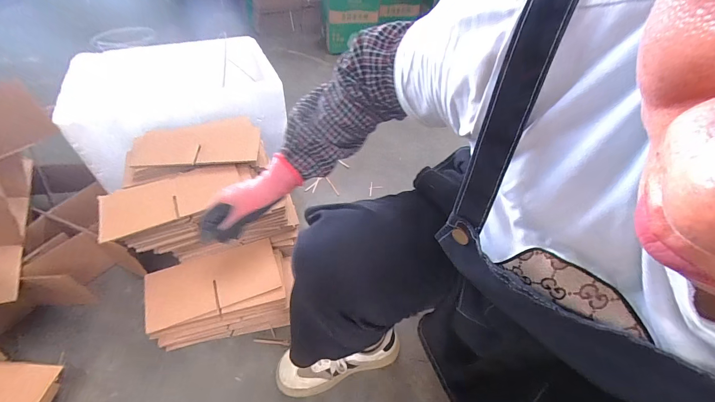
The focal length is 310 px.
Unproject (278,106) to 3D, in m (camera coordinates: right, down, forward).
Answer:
(-0.215, -0.255, 0.838)

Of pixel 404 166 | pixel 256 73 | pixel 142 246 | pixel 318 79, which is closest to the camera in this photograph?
pixel 142 246

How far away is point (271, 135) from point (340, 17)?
3.218 feet

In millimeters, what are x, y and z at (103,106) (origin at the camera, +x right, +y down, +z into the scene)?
(-605, -226, 738)

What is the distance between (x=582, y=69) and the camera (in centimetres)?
17.4

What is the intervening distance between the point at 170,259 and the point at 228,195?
14.38 inches

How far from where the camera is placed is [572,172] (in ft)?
0.606

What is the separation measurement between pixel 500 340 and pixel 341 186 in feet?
2.282

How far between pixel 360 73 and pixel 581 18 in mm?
258

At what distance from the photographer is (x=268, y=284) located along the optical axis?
0.646 meters

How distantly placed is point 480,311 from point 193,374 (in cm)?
57.0

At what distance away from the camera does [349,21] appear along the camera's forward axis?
153.4cm

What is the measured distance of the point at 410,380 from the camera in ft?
2.042

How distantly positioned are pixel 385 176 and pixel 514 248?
823 mm

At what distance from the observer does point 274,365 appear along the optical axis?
626 millimetres

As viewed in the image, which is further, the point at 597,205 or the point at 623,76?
the point at 597,205

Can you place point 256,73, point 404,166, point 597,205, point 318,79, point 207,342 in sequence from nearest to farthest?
point 597,205
point 207,342
point 256,73
point 404,166
point 318,79

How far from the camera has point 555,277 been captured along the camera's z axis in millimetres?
228

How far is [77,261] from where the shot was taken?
682 mm

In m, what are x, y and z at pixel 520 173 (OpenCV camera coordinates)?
(0.115, -0.019, 0.219)

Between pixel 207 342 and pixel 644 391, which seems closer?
pixel 644 391

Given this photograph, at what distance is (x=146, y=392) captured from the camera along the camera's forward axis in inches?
23.09

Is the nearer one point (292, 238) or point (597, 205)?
point (597, 205)
